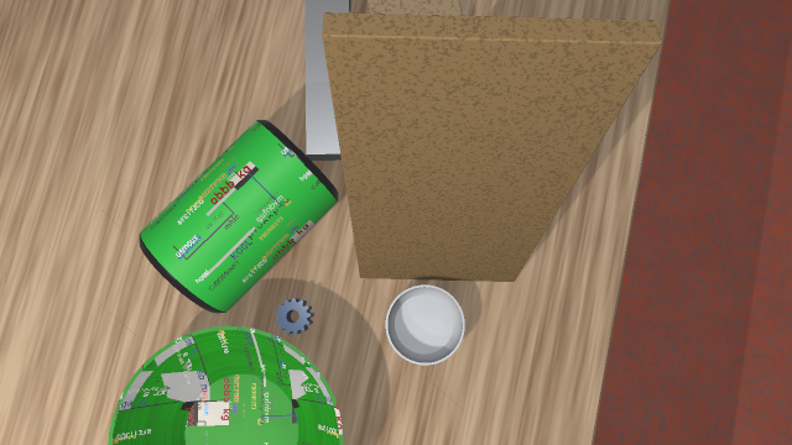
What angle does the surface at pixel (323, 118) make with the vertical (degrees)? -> 90 deg
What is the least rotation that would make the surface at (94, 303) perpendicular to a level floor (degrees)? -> 90 deg
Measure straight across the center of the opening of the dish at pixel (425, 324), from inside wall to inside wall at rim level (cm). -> 5.0 cm
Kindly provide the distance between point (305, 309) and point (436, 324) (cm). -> 9.0 cm
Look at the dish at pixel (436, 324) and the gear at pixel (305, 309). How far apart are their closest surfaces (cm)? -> 5.0 cm
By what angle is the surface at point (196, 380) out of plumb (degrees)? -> 42 deg
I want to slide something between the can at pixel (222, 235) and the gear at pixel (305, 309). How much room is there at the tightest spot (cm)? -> 2.2 cm
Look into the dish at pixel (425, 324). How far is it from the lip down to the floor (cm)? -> 1.5 cm
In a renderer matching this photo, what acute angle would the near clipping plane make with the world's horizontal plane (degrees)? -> 8 deg
